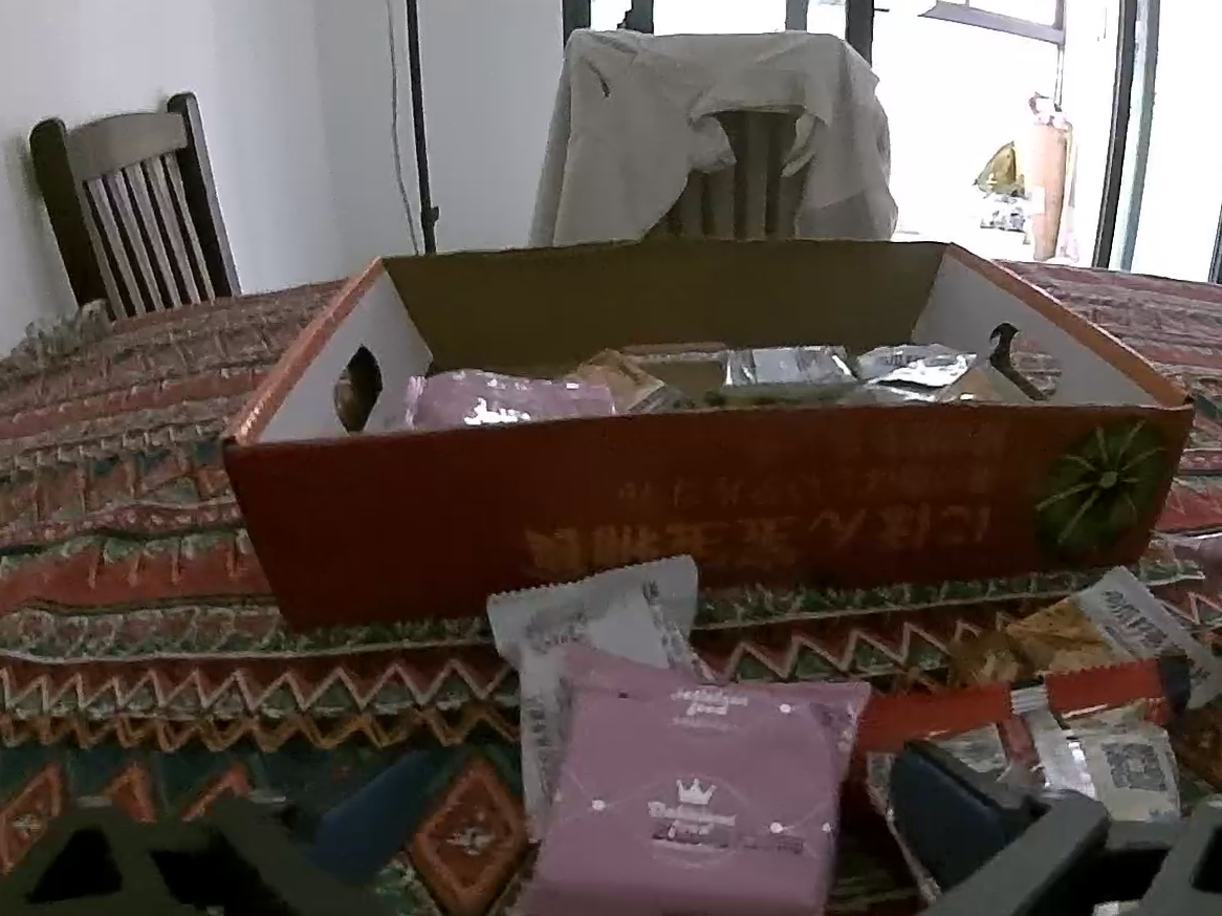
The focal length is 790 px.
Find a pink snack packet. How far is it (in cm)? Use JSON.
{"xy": [694, 813], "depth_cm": 15.3}
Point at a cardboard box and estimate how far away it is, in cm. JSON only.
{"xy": [373, 525], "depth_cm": 22.3}
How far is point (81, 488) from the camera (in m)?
0.330
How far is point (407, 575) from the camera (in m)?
0.236
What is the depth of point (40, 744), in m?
0.194
